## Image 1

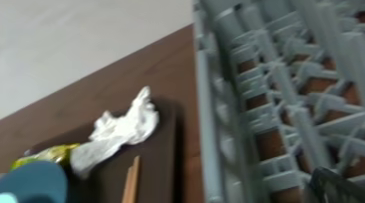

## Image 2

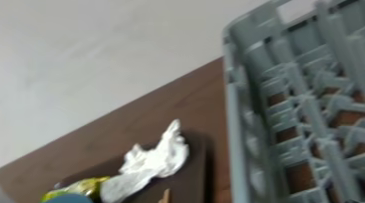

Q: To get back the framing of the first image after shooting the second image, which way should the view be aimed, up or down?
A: down
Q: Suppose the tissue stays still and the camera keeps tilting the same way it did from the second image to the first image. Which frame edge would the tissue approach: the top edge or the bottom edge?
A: the top edge
